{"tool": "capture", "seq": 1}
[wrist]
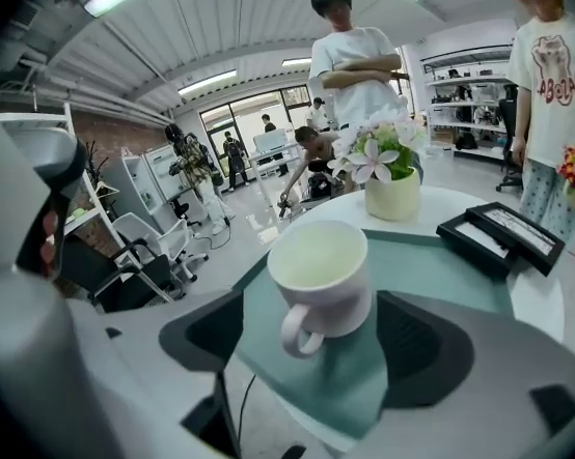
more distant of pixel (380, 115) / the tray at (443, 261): Pixel (380, 115)
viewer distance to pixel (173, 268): 151.3 centimeters
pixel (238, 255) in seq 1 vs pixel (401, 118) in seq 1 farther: Pixel (238, 255) in seq 1
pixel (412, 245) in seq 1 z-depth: 18.9 centimeters
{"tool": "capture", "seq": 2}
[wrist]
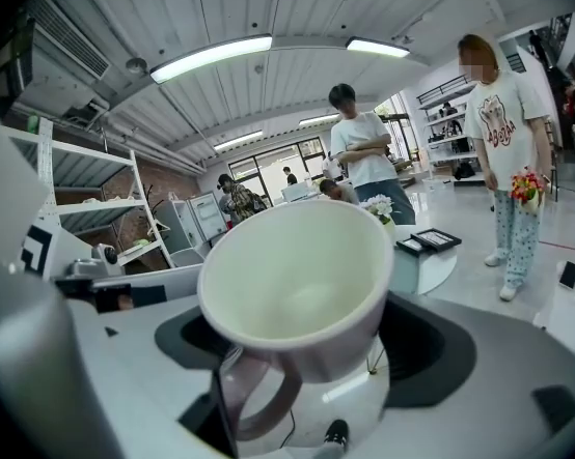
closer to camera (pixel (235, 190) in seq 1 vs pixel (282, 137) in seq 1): Pixel (282, 137) in seq 1
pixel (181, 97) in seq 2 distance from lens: 161.2 centimeters
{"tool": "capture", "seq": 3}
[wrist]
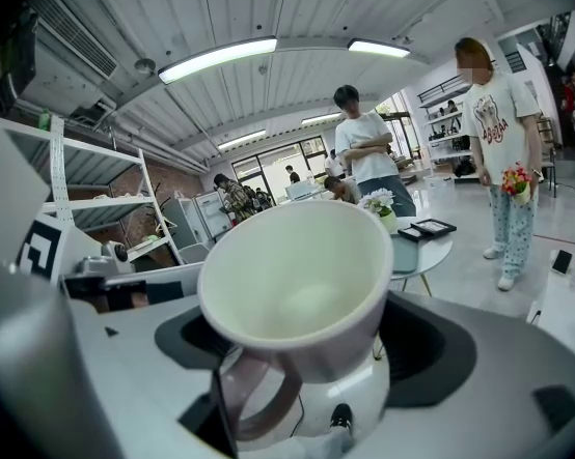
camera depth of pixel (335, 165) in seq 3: 359.9 centimeters
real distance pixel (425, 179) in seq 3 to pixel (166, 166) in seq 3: 554.6 centimeters
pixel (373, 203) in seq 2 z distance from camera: 56.6 centimeters
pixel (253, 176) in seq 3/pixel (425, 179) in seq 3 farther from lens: Pixel (253, 176) in seq 3
